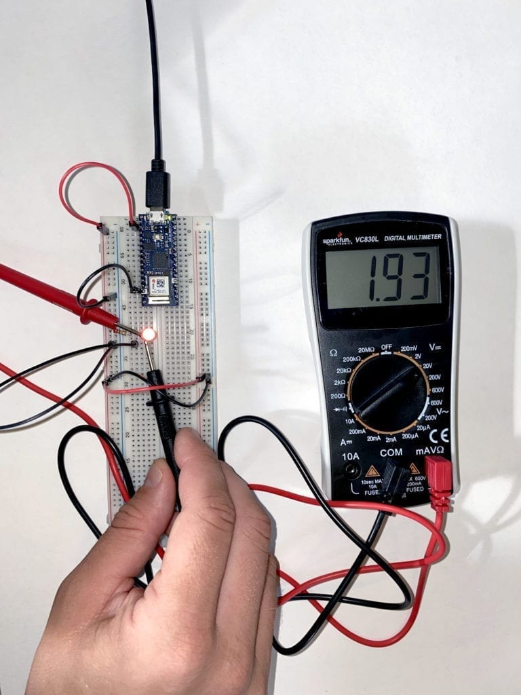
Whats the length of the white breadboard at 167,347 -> Measured along its longest side, the white breadboard at 167,347 is about 5.8 inches.
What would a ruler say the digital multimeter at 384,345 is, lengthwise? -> The overall length of the digital multimeter at 384,345 works out to 5.3 inches.
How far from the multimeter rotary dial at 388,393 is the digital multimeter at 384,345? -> The 3D distance between the digital multimeter at 384,345 and the multimeter rotary dial at 388,393 comes to 0.9 inches.
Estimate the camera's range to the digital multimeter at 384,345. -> Along the camera's viewing axis, the digital multimeter at 384,345 is 13.1 inches out.
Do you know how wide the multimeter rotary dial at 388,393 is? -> A gripper closing on the multimeter rotary dial at 388,393 needs an opening of about 1.5 inches.
